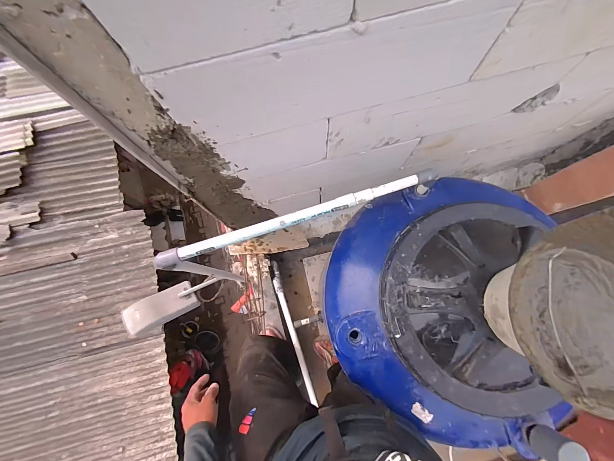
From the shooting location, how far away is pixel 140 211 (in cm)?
221.7

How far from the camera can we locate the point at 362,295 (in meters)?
0.64

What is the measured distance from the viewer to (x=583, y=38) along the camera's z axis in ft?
1.80

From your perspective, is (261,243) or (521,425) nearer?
(521,425)

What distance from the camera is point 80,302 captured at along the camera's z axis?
1967 millimetres

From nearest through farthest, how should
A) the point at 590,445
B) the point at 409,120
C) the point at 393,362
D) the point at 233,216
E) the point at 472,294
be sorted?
the point at 472,294, the point at 393,362, the point at 409,120, the point at 233,216, the point at 590,445

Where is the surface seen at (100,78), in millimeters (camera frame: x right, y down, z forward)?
(-307, -225, 402)

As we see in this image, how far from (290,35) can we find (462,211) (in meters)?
0.49

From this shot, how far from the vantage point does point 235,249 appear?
108.9 centimetres

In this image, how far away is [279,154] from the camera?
70.7 centimetres

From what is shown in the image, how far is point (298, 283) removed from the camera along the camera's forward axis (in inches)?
58.54

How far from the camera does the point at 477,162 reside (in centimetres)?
115.9

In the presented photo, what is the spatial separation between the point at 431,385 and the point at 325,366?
886mm

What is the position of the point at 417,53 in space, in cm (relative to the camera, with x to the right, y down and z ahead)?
(20.0, -32.0, 49.2)

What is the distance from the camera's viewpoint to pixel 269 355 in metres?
0.71

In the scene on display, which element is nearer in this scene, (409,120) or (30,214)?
(409,120)

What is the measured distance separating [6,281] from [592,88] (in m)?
3.23

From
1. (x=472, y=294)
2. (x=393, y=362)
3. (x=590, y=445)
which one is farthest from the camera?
(x=590, y=445)

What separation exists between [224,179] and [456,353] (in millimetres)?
670

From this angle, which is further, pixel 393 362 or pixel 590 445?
pixel 590 445

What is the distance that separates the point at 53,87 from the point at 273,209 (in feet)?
2.30

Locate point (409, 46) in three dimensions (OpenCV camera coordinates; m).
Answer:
(0.179, -0.321, 0.474)

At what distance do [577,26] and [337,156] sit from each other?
1.710 feet
